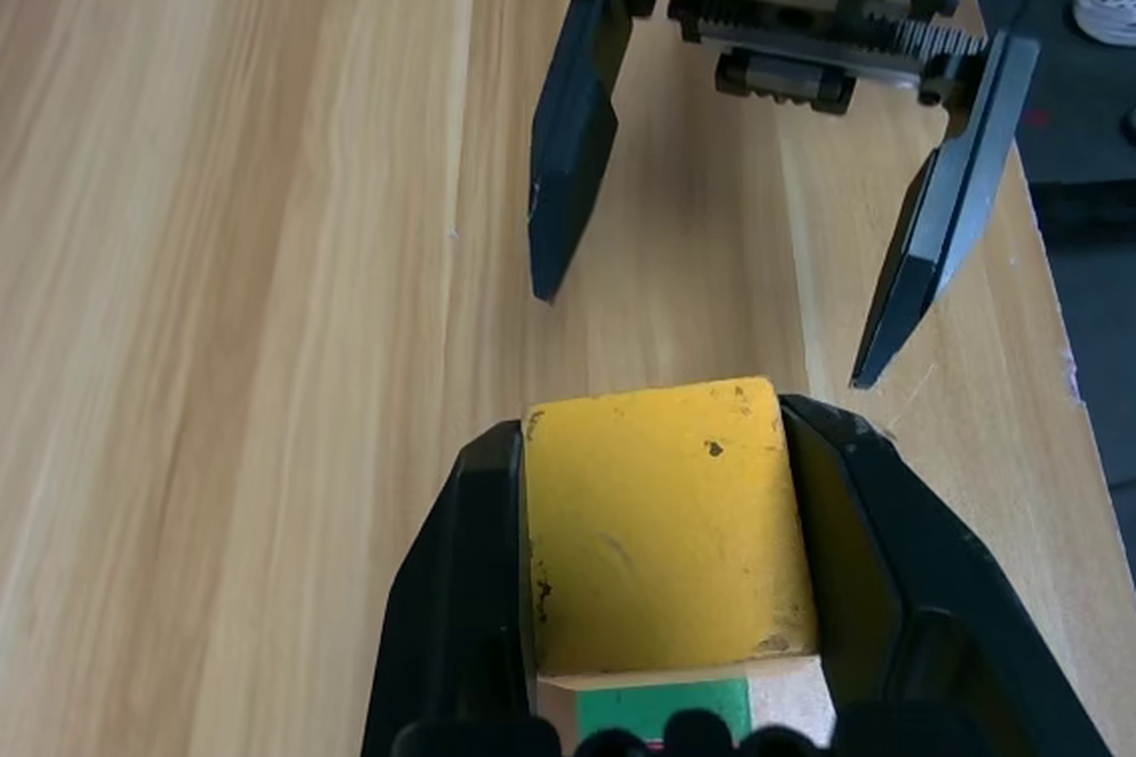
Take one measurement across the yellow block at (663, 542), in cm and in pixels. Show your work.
True span ≈ 3.8 cm
Endpoints: (644, 391), (679, 670)
Apparent span = √((679 - 644)² + (670 - 391)²) = 281 px
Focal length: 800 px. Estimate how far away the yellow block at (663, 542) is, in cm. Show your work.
Depth = focal length · true span / apparent span = 800 · 3.8 / 281 = 10.8 cm
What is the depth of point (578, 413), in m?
0.116
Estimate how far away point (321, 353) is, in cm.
32.2
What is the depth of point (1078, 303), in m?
1.070
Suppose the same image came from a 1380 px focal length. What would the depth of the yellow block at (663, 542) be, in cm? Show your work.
Depth = focal length · true span / apparent span = 1380 · 3.8 / 281 = 18.7 cm
